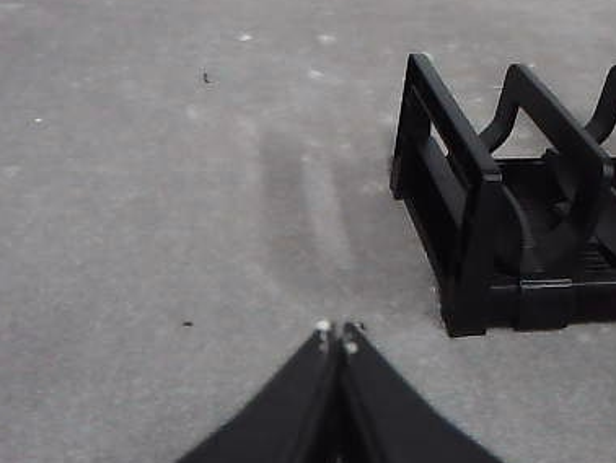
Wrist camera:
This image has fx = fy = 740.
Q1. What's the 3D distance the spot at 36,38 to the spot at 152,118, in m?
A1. Close to 0.154 metres.

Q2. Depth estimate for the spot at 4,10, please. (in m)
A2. Roughly 0.578 metres from the viewpoint.

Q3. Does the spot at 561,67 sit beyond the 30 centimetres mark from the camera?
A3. yes

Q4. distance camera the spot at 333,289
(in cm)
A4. About 32.7 centimetres.

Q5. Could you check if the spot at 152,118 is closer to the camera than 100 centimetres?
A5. yes

